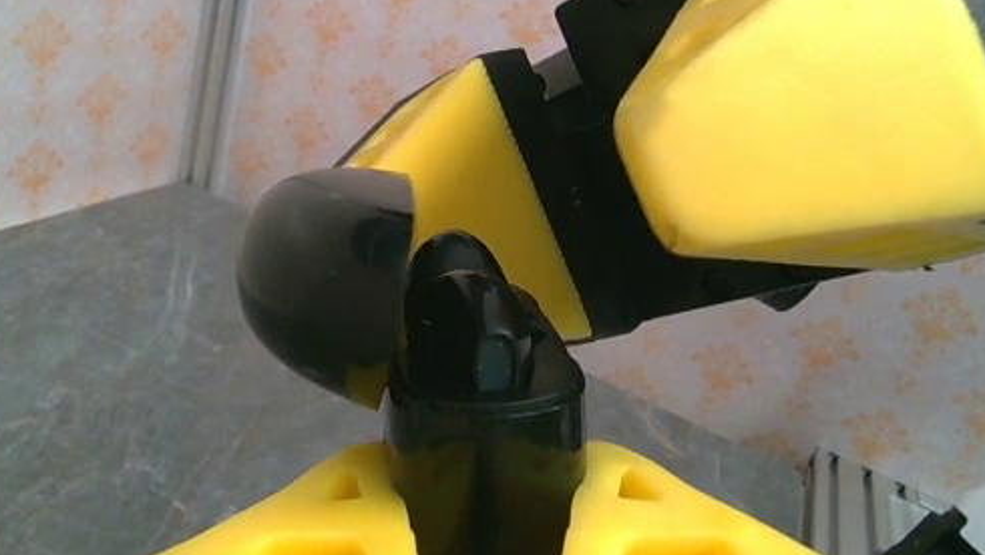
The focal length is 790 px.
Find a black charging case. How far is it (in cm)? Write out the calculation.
Position in the image: (483, 465)
Edges: (390, 423), (583, 423)
Apparent size = 583 − 390 = 193 px
Physical size ≈ 1.9 cm
Distance from the camera = focal length × physical size ÷ apparent size = 790 × 1.9 ÷ 193 = 7.8 cm
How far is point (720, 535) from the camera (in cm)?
6.8
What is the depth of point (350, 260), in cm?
7.4
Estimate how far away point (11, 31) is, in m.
0.67
